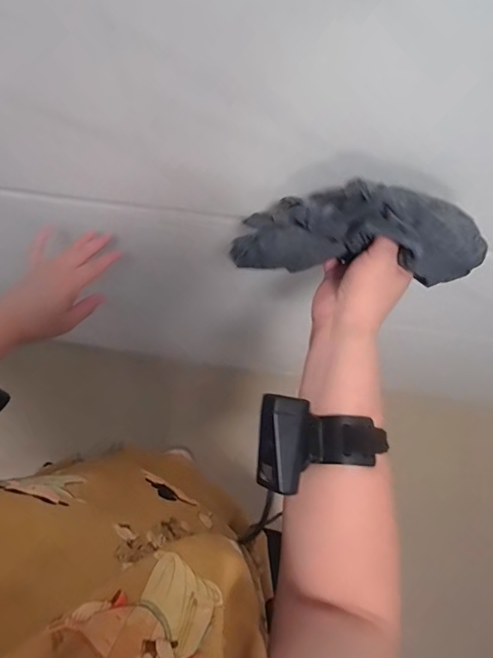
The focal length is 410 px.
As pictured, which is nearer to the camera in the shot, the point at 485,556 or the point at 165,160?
the point at 165,160

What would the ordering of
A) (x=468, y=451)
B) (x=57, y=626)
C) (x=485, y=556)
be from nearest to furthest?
(x=57, y=626), (x=485, y=556), (x=468, y=451)

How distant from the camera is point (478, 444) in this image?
201.1 cm

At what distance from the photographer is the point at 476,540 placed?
74.60 inches

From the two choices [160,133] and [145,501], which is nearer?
[145,501]

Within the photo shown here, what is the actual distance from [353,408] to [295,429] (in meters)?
0.052

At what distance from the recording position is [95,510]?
0.302 metres

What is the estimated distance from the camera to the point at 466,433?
2126 mm

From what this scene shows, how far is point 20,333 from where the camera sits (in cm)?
42.3

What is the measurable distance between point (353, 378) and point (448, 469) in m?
2.173

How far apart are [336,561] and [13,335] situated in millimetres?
365

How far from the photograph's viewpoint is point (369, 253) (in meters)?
0.342

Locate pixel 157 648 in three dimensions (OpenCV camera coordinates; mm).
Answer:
(-43, 151, 197)

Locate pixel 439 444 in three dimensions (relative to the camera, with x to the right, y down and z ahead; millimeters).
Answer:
(1052, 626, 2281)

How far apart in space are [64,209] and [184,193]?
0.184m

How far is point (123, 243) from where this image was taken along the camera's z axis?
2.028 ft

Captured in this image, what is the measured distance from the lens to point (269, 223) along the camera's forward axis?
1.280 feet

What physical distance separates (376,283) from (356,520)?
180mm

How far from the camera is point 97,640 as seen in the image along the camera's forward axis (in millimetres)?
182

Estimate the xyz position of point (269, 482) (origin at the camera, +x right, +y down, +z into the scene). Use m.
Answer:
(0.016, 0.114, 0.310)

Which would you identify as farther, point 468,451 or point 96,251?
point 468,451

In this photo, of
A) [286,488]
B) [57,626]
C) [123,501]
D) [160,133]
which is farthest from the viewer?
[160,133]

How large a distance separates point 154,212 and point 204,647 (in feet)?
1.493
